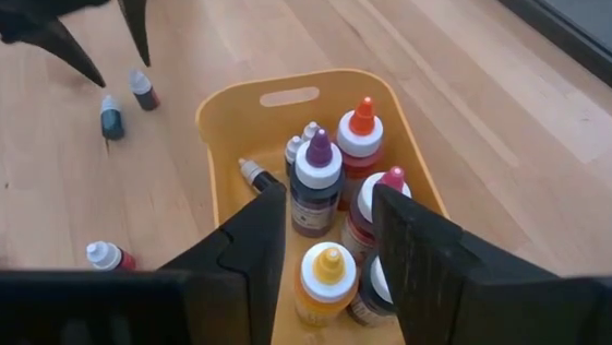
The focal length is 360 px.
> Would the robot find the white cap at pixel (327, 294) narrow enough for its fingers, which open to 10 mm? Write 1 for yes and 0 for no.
0
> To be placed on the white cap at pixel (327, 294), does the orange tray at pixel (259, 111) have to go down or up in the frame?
down
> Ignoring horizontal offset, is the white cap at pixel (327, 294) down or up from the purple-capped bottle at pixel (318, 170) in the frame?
down
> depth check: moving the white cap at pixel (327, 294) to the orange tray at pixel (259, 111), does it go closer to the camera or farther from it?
farther
